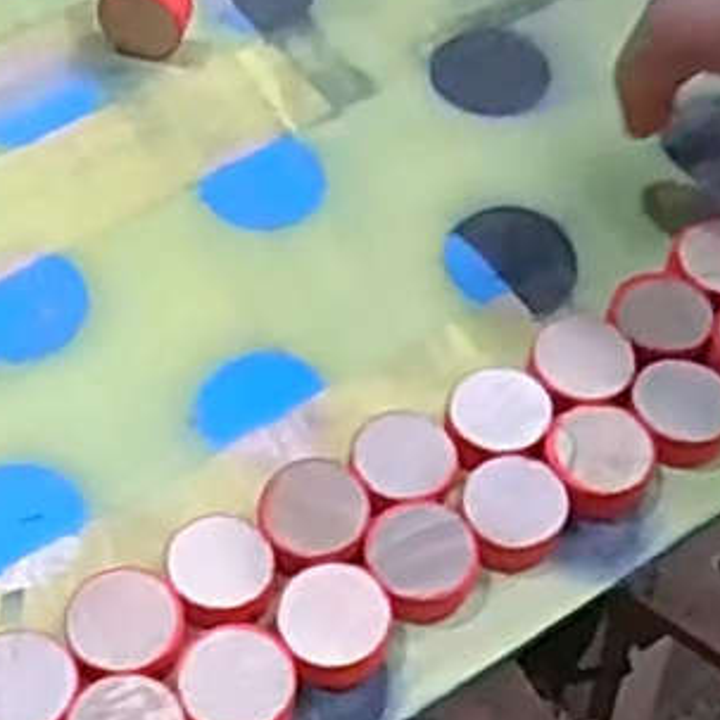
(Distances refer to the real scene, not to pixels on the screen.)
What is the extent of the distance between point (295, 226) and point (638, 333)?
0.274 ft

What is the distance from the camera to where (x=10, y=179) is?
1.112ft

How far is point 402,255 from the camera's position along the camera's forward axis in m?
0.33

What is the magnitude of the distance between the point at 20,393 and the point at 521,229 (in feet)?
0.41

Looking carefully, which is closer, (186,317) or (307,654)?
(307,654)

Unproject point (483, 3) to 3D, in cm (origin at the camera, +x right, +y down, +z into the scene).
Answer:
(3.3, -9.5, 38.4)

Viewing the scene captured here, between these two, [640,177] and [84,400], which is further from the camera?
[640,177]

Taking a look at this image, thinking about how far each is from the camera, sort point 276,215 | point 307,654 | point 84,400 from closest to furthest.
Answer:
point 307,654 → point 84,400 → point 276,215

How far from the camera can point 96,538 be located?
0.28 m

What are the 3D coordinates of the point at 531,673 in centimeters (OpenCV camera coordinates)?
(8.2, 15.1, 66.5)

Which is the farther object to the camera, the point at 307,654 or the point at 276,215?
the point at 276,215

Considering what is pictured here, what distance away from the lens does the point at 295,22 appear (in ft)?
1.24

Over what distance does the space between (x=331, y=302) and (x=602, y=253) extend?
0.218 ft

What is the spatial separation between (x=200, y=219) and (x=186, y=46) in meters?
0.06

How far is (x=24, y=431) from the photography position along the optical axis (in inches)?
11.72

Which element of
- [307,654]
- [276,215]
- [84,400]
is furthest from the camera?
[276,215]

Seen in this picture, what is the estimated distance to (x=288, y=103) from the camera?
36.0cm

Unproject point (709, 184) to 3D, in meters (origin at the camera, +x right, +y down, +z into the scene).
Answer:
(0.085, -0.042, 0.350)

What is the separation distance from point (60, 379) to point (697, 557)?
1.420 ft

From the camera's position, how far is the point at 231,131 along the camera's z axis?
0.35m

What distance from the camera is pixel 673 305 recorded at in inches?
12.38

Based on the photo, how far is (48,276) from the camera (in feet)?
1.06

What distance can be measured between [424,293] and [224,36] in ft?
0.32
